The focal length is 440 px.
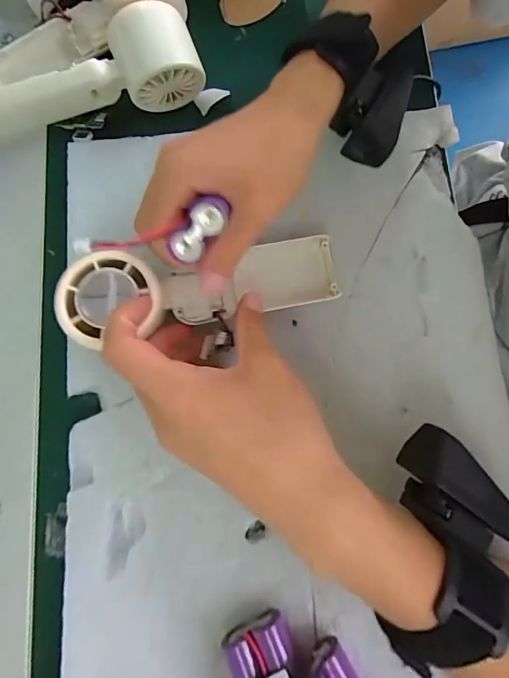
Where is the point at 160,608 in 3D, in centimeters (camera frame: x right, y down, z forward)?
(-5.2, 14.8, 30.6)

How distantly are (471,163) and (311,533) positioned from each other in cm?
40.9

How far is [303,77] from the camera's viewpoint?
0.212m

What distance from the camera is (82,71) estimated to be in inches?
10.27

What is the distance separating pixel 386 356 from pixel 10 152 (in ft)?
1.000

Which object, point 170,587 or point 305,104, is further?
point 170,587

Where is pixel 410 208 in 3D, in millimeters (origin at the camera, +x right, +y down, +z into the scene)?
(110, -94, 287)

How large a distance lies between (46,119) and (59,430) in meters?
0.215

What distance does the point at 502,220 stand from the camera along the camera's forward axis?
0.382 meters

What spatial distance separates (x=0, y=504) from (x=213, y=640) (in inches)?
6.12

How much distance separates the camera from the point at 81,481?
0.309 m

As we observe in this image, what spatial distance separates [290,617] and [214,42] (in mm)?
388

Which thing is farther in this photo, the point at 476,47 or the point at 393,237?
the point at 476,47

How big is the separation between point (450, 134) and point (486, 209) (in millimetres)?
129

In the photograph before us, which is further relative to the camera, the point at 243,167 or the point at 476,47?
the point at 476,47

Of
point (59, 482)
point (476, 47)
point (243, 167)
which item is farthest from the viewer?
point (476, 47)

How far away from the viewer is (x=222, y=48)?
29.9 cm

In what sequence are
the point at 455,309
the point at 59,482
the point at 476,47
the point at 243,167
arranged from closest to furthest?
1. the point at 243,167
2. the point at 455,309
3. the point at 59,482
4. the point at 476,47

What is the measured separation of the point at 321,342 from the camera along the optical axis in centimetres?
30.1

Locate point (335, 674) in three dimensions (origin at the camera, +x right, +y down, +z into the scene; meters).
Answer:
(0.045, 0.170, 0.283)

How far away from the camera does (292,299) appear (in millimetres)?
288

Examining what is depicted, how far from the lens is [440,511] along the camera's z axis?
0.798 feet

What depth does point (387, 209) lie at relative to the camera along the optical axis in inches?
11.41
